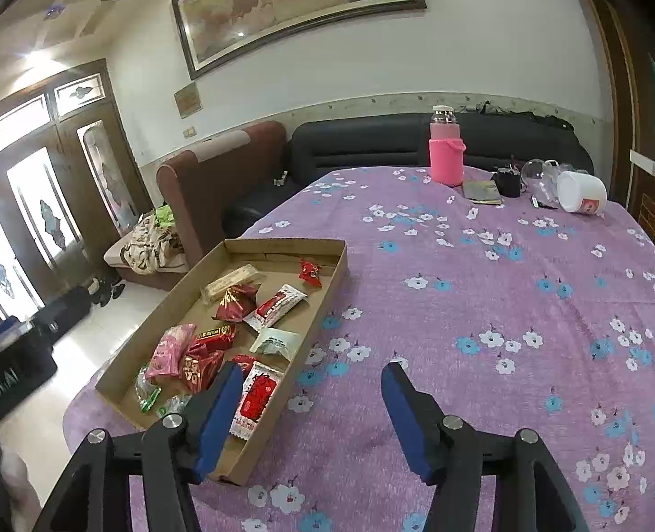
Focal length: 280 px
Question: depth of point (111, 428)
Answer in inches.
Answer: 7.6 in

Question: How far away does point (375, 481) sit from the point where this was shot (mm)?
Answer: 151 mm

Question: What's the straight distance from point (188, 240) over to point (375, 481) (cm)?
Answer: 149.3 cm

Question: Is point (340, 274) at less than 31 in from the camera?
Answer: yes

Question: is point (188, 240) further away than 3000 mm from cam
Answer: no

